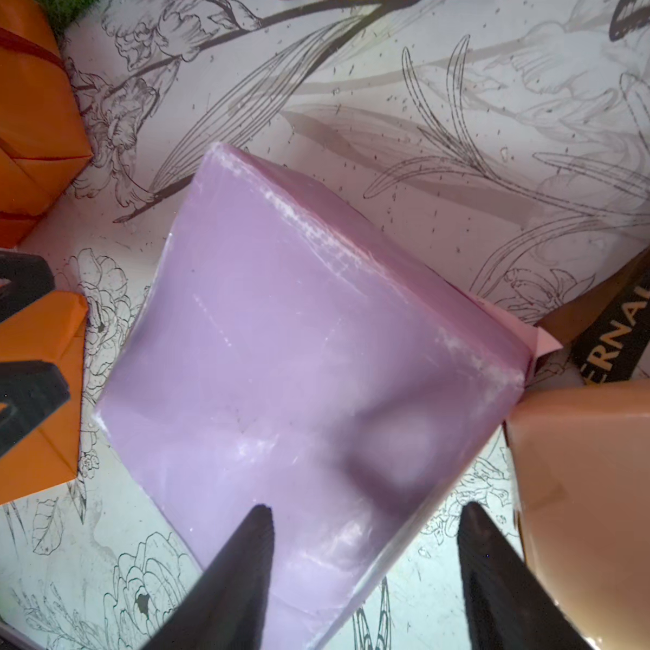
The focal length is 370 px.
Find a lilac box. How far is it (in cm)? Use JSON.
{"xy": [313, 384], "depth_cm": 11.7}
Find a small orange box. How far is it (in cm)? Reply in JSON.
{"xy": [43, 332], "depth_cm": 26.4}
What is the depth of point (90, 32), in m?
0.291
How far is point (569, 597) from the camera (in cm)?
10.0
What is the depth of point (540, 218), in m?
0.162
